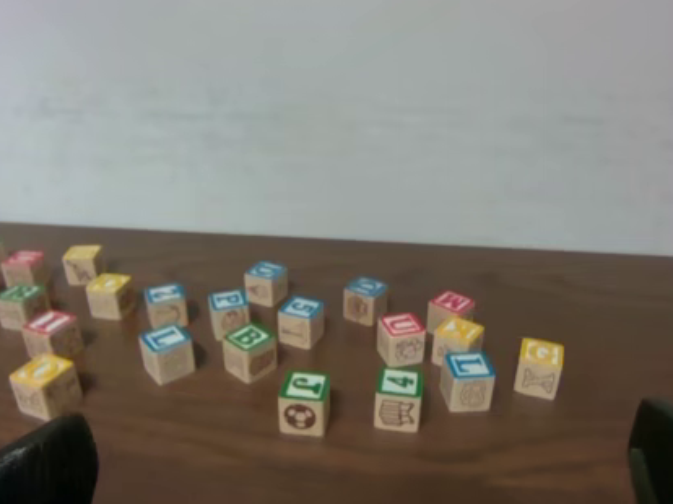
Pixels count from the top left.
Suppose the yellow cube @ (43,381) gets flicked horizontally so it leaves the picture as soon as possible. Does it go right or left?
left
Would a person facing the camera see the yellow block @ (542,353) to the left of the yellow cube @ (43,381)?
yes
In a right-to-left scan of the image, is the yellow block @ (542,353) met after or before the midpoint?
before
